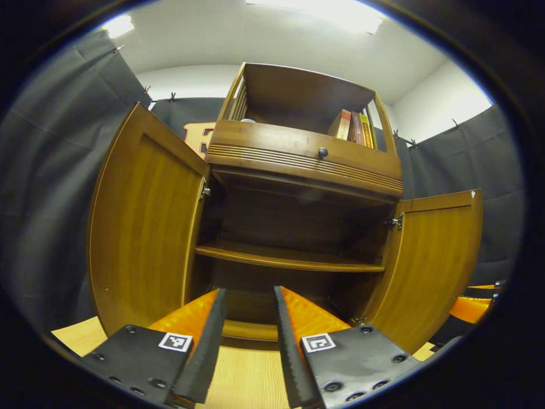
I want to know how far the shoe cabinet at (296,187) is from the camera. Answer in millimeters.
Approx. 478 mm.
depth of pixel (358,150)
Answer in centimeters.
Approx. 46.8 cm.
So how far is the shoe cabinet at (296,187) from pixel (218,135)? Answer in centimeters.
Approx. 26.0 cm.
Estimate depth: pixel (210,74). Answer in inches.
Approx. 55.6 in.
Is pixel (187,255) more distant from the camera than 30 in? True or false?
False.
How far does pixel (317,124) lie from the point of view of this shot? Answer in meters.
Approx. 0.907 m.
